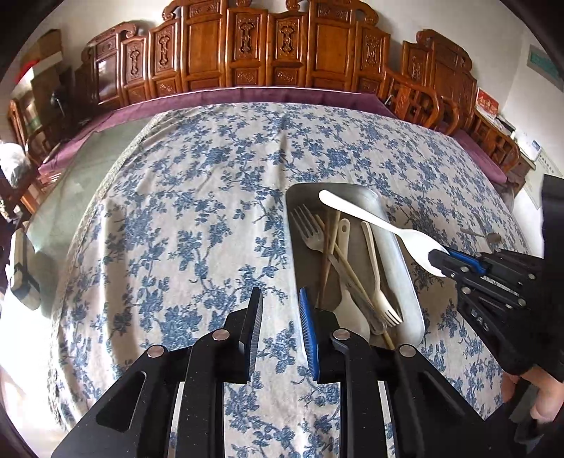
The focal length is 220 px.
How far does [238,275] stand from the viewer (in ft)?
0.80

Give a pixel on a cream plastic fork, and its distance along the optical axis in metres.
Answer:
[379, 278], 0.234 metres

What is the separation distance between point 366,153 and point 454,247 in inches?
10.19

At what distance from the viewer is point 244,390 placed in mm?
174

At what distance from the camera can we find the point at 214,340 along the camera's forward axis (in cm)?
7.6

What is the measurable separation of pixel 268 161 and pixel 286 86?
91.1 cm

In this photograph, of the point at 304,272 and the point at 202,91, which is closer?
the point at 304,272

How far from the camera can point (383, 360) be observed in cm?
6.7

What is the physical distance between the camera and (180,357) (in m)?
0.07

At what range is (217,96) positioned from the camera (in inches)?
33.30

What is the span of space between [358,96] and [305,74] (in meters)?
0.31

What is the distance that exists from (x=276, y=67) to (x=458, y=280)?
4.085 ft

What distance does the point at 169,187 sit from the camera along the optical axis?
0.32 m

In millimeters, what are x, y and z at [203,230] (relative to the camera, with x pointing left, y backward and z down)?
(105, -276, -13)

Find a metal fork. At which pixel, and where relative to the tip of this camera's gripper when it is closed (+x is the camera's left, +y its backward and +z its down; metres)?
(308, 229), offset (-0.034, -0.135, -0.048)

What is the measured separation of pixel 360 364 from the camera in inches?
2.45

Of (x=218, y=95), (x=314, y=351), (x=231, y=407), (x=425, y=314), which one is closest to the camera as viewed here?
(x=314, y=351)

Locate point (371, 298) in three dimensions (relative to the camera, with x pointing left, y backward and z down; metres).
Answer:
(-0.105, -0.233, 0.069)
